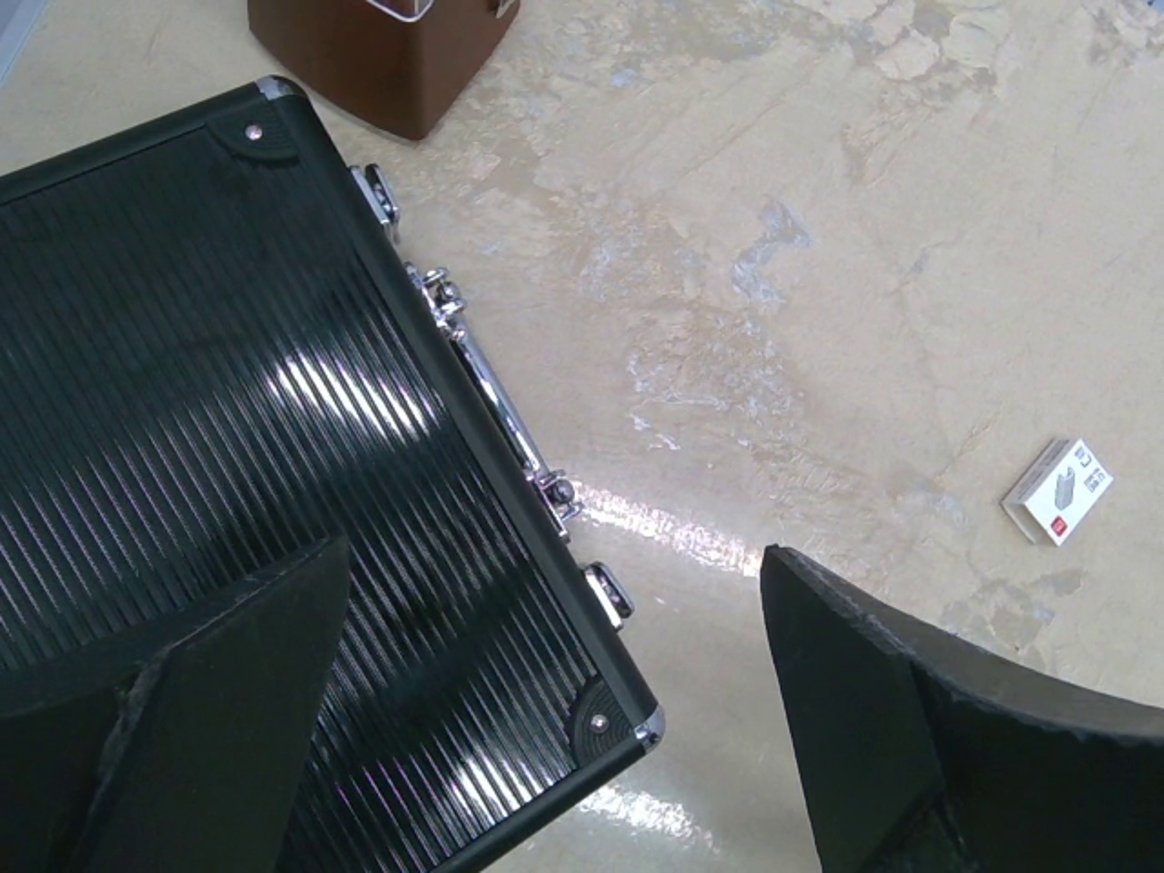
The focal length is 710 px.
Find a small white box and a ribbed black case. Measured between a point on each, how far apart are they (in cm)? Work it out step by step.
Small white box: pixel (1057, 491), depth ~ 36.7 cm
Ribbed black case: pixel (237, 386), depth ~ 24.7 cm
Offset across the image ~ 37.1 cm
Depth offset = 36.7 - 24.7 = 12.0 cm
Total distance = sqrt(offset across the image**2 + depth offset**2) = sqrt(37.1**2 + 12.0**2) = 39.0 cm
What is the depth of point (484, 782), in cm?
25.0
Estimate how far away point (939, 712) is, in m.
0.076
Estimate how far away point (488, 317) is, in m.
0.333
